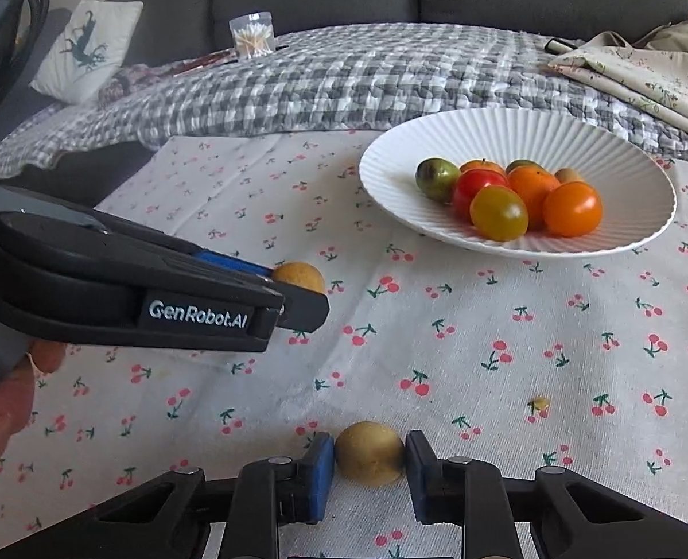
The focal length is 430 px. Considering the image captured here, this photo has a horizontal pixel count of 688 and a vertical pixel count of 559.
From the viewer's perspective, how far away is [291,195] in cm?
35.1

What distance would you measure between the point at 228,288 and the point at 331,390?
10.1 cm

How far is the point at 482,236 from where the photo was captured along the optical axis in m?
0.222

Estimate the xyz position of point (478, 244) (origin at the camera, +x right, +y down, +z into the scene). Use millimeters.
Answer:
(63, -17, 194)

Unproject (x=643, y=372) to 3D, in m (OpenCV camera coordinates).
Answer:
(0.143, 0.040, 0.165)

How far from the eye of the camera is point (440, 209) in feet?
0.863

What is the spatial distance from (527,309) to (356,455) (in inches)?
5.29

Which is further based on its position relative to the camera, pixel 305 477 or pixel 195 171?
pixel 195 171

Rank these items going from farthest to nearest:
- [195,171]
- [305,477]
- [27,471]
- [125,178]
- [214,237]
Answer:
[125,178] → [195,171] → [214,237] → [27,471] → [305,477]

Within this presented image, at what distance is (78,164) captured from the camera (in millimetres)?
676

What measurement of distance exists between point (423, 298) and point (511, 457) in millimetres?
105

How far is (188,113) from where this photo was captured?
20.64 inches

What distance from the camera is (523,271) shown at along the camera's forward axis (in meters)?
0.235

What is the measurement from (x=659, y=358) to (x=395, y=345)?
0.138 m

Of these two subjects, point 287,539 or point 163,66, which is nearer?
point 287,539

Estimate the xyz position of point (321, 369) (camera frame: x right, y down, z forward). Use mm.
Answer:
(-11, 43, 205)

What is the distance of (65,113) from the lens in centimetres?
94.4

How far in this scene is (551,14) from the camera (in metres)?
0.632

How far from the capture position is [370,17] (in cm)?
82.2

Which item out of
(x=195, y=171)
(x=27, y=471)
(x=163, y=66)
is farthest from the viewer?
(x=163, y=66)

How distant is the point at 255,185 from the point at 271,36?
425 millimetres

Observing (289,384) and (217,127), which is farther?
(217,127)

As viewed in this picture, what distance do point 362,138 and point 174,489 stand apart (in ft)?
1.277
